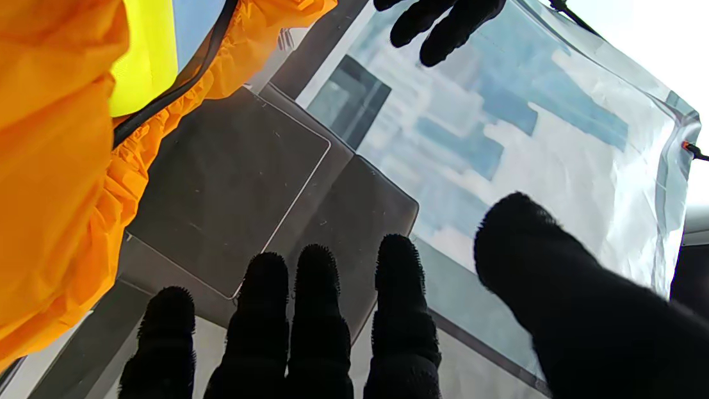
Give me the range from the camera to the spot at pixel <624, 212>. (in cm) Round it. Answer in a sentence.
The spot at pixel <624, 212> sits about 77 centimetres away.

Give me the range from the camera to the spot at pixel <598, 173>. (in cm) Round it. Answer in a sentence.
The spot at pixel <598, 173> sits about 78 centimetres away.

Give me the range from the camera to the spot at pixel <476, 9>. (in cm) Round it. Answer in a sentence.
The spot at pixel <476, 9> sits about 24 centimetres away.

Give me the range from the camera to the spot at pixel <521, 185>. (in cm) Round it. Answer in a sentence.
The spot at pixel <521, 185> sits about 72 centimetres away.

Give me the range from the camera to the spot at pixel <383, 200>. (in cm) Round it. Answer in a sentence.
The spot at pixel <383, 200> sits about 63 centimetres away.

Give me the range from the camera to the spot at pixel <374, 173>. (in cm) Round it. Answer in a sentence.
The spot at pixel <374, 173> sits about 63 centimetres away.

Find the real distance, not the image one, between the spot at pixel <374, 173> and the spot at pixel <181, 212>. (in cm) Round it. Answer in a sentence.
It's about 33 centimetres.

